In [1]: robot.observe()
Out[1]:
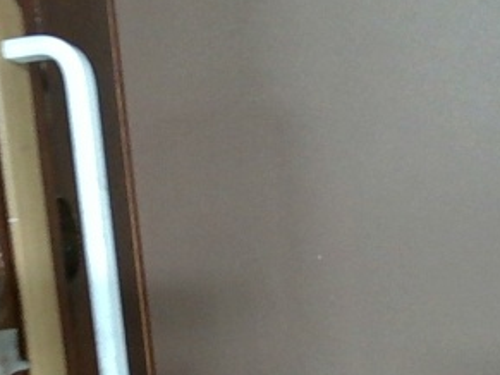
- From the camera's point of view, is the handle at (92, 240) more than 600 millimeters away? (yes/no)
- no
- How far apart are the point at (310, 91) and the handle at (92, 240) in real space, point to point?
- 189 millimeters
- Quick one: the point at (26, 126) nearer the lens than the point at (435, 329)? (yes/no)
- yes
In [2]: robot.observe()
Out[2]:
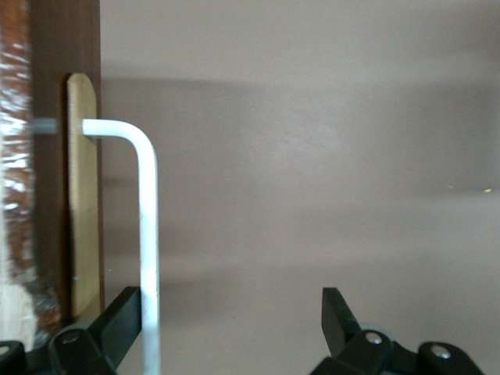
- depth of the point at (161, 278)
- 290 millimeters
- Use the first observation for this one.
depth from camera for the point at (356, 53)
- 390 millimeters
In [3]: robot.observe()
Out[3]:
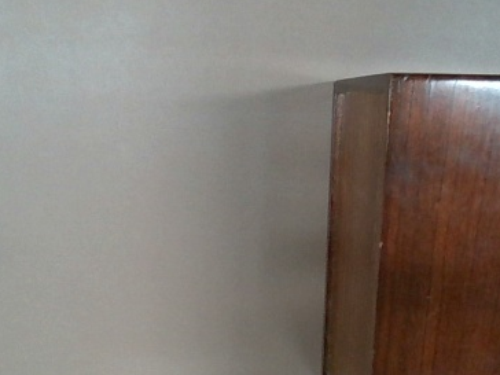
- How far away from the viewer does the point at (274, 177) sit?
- 567 millimeters
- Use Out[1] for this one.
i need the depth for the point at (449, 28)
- 382 millimeters
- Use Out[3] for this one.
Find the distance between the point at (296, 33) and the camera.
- 542 millimeters
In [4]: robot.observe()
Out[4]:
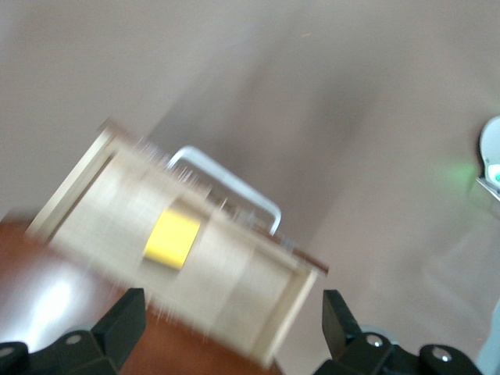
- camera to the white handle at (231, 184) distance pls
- 554 millimeters
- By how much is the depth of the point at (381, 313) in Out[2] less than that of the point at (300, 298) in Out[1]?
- 79 millimeters
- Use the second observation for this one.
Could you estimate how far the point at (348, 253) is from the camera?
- 315 millimeters
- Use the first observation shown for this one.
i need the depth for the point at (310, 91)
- 395 millimeters
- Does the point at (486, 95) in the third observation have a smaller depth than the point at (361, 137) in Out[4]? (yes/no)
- yes
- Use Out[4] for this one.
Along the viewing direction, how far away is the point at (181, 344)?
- 317 millimeters
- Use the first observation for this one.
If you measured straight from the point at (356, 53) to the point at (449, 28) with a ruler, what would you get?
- 50 millimeters
